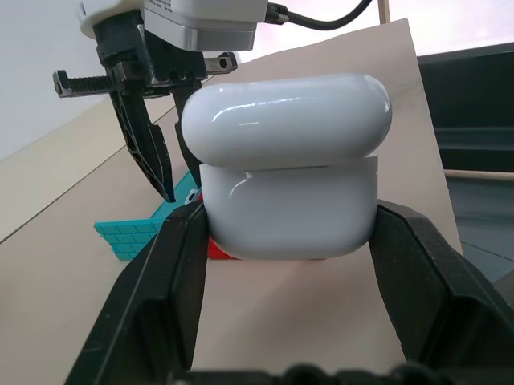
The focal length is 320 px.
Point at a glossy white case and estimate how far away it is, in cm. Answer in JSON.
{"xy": [287, 164], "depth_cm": 7.7}
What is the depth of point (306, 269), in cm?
15.5
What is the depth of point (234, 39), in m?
0.138
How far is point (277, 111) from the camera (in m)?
0.070
